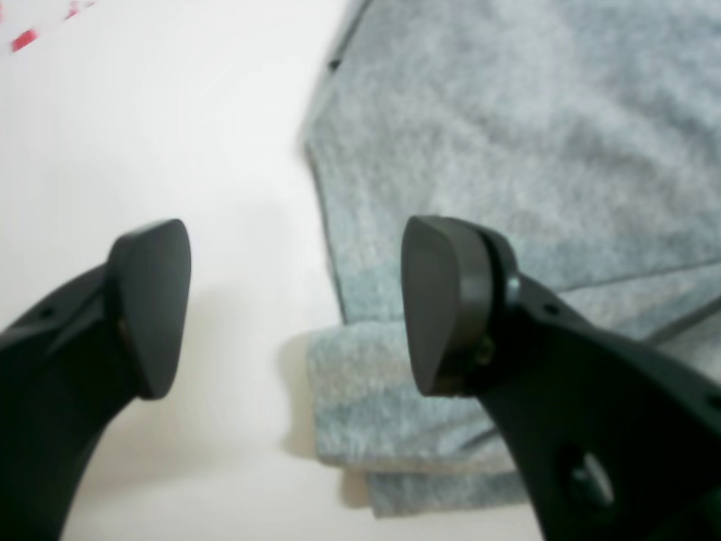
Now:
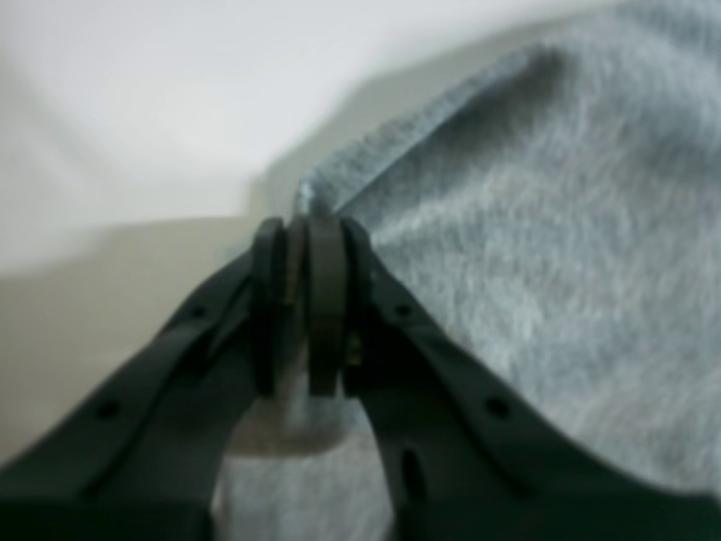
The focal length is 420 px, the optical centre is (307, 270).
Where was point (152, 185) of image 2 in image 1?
[225, 41]
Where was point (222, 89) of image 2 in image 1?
out of view
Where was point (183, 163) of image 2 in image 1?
[239, 24]
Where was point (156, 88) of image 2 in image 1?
out of view
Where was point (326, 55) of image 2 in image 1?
out of view
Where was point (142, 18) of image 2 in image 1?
out of view
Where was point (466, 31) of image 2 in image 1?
out of view
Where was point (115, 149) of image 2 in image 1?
[204, 28]
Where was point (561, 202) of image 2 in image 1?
out of view
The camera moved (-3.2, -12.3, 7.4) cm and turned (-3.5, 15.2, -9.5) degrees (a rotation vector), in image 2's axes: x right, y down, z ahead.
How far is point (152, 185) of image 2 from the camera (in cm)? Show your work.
Same point in image 1: (225, 41)
Lens distortion: small
With the camera's turn undone = (225, 41) rotated by (3.5, -15.2, 9.5) degrees = (143, -36)
Disparity in y = -36 − 185 = -221 px
Pixels from centre = -36 − 270 = -306 px
Depth = (focal length × move down − pixels from centre × move ahead) / disparity = (420 × (-12.3) − (-306) × 7.4) / (-221) = (-5166 − (-2264.4)) / (-221) = -2901.6 / (-221) = 13.1 cm
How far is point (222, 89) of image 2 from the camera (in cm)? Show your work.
Same point in image 1: out of view, so can't triangulate
Depth by eye ≈ 12.7 cm
